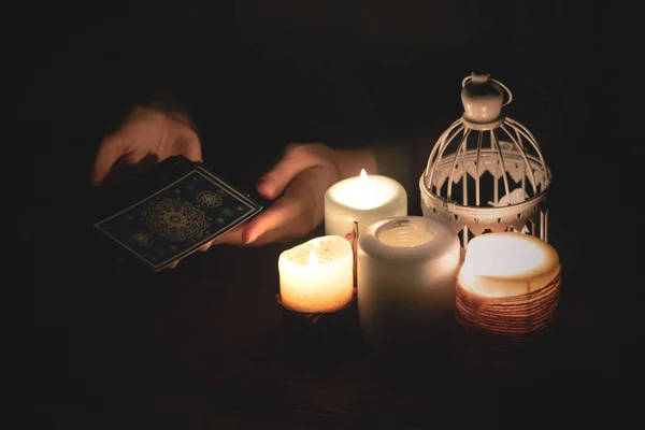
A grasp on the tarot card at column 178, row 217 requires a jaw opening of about six centimetres.
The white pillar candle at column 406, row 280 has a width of seven centimetres.
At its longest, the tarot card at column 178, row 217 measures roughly eleven centimetres.
